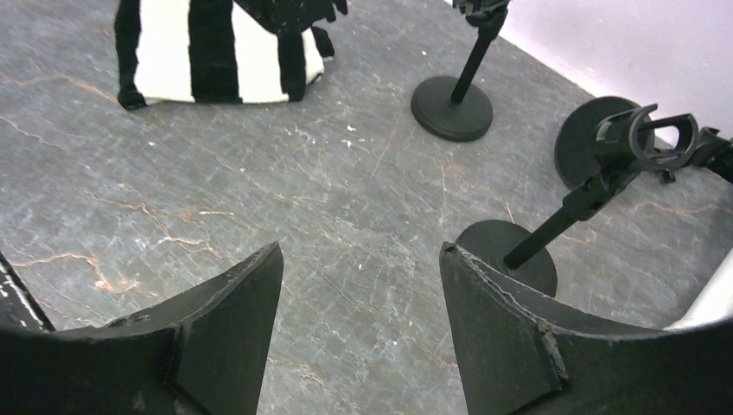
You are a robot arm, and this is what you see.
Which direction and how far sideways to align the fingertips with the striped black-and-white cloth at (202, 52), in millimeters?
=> 196 mm to the left
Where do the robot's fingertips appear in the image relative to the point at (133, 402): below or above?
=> above
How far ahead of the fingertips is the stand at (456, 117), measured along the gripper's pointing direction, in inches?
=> around 12.6 in
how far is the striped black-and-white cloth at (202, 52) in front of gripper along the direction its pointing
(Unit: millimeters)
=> around 352 mm
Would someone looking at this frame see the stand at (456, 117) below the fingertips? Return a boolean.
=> false
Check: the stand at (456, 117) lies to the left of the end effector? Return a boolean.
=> false
